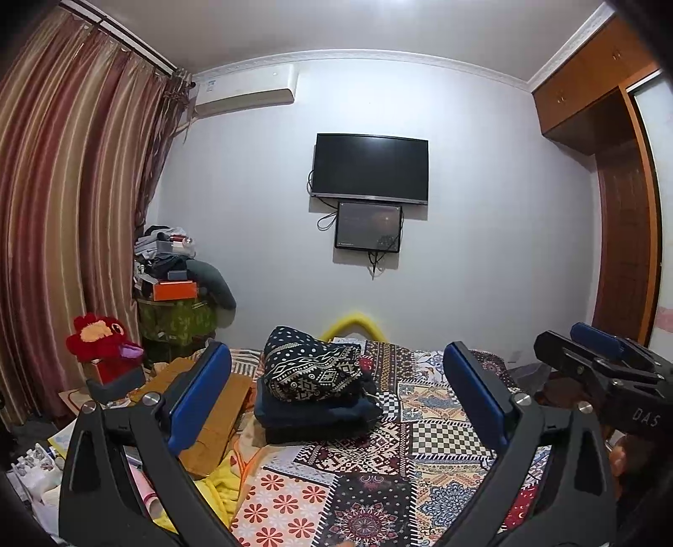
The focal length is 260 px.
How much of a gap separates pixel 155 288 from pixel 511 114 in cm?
275.3

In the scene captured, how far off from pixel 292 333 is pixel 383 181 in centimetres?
119.5

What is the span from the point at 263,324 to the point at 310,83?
179.2 cm

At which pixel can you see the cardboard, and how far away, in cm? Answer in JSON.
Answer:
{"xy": [219, 412], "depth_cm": 63.5}

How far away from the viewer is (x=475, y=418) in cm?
8.4

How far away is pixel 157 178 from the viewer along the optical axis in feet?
5.35

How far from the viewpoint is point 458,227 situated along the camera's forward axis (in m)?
1.54

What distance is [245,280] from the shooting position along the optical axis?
67.40 inches

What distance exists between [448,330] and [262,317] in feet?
4.19

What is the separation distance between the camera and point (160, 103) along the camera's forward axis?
1.37 m

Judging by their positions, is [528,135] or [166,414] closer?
[166,414]

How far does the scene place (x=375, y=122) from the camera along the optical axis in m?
1.53

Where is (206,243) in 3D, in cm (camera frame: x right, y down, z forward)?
(-97.0, -19.7, 172.0)

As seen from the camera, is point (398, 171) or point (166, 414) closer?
point (166, 414)

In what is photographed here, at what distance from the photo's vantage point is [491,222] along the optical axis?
1.51 metres

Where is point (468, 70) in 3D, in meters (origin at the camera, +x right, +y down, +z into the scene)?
(1.053, -1.619, 1.425)

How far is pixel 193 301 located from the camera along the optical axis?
1424 millimetres

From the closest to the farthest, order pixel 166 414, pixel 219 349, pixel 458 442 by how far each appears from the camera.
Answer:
1. pixel 166 414
2. pixel 219 349
3. pixel 458 442
